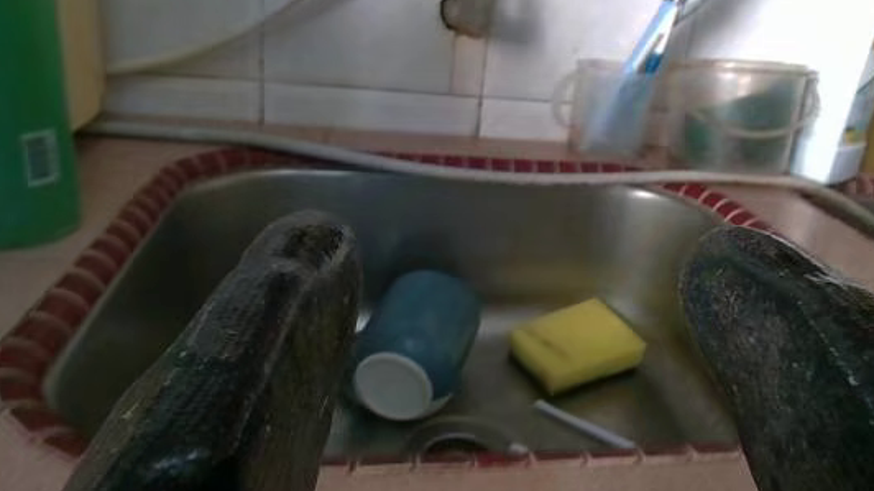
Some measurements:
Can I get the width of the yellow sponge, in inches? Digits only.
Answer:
3.8
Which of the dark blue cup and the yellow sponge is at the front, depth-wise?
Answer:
dark blue cup
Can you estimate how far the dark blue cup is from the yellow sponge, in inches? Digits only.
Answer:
5.8
